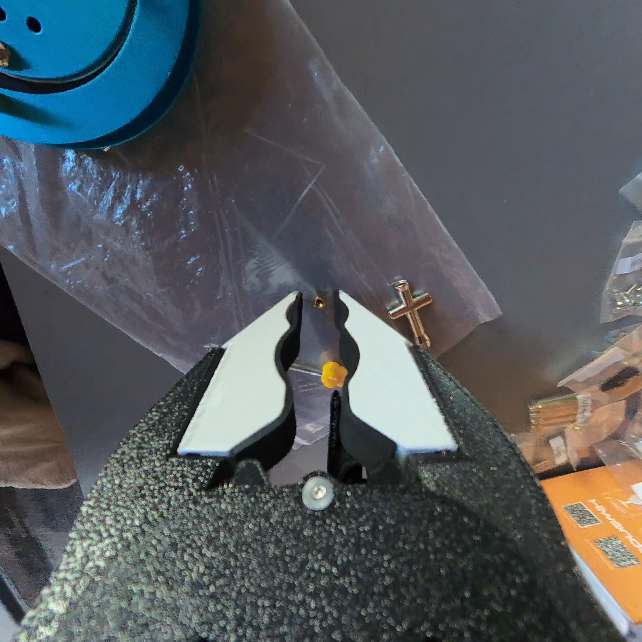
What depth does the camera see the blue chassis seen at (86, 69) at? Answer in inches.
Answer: 3.7 in
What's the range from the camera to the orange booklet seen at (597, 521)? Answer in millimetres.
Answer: 199 mm
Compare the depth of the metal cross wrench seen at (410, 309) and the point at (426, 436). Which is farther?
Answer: the metal cross wrench seen at (410, 309)
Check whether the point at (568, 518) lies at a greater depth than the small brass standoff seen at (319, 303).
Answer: yes
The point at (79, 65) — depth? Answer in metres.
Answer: 0.093 m
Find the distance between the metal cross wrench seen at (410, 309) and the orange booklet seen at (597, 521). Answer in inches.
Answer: 8.6 in
